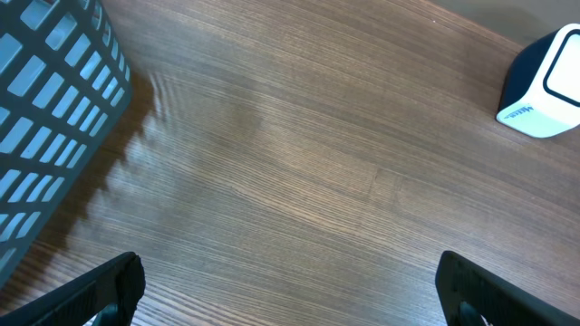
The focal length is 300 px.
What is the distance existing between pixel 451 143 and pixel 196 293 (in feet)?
1.248

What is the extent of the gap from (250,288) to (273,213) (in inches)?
3.47

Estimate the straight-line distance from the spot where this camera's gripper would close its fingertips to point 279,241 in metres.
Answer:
0.259

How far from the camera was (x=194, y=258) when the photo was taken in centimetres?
32.9

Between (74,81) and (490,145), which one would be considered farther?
(490,145)

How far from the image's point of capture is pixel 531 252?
1.303ft

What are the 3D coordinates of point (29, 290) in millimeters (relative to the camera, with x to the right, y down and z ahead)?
(-267, 130, 299)

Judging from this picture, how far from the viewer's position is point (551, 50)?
364mm

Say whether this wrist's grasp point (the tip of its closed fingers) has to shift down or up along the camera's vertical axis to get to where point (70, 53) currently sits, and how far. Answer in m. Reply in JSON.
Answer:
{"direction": "up", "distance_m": 0.111}

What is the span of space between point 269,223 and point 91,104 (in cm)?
21.5

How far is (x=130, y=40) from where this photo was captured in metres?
0.362

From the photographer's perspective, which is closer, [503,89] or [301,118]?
[301,118]

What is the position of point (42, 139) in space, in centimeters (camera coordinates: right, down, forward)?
(-18.6, -1.9, 21.8)

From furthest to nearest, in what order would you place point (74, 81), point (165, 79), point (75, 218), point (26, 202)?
point (165, 79) > point (75, 218) > point (26, 202) > point (74, 81)

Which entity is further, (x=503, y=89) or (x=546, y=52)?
(x=503, y=89)

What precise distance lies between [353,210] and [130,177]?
26.8 cm

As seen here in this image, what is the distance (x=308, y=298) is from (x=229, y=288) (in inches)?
3.61

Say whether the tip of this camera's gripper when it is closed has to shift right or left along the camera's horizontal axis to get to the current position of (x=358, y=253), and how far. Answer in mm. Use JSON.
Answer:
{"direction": "right", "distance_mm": 84}

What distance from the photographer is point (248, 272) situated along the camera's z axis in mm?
336

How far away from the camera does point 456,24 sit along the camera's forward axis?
1.461 feet

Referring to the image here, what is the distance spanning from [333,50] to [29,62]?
1.078 ft

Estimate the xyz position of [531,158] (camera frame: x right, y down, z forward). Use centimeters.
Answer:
(35.2, -0.8, 42.4)

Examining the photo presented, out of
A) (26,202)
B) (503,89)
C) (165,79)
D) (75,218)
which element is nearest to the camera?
(26,202)

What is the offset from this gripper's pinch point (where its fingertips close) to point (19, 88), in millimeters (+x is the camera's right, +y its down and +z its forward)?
(-164, -80, 82)

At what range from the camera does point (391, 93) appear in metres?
0.406

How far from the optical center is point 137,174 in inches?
13.20

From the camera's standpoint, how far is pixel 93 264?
1.024ft
